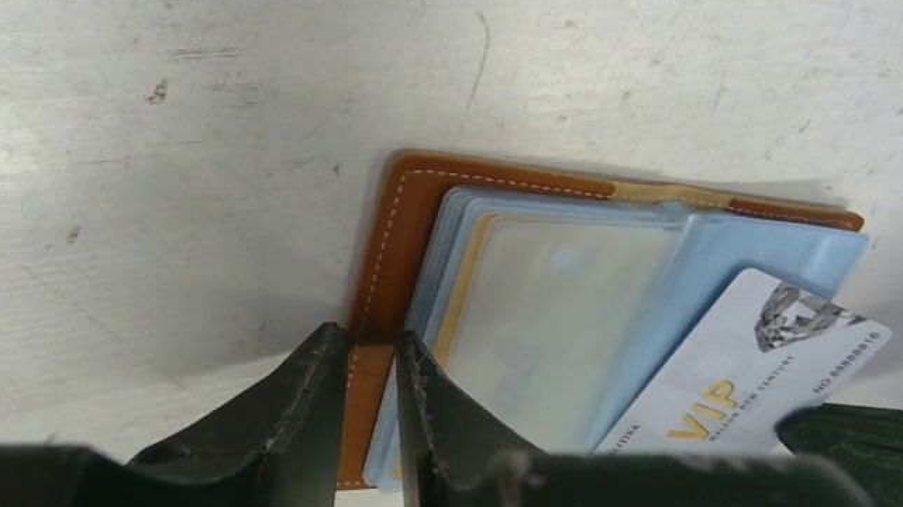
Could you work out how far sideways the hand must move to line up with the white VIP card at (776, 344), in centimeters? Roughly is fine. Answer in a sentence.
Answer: Lining my fingers up with the white VIP card at (776, 344) takes a sideways move of 12 cm right.
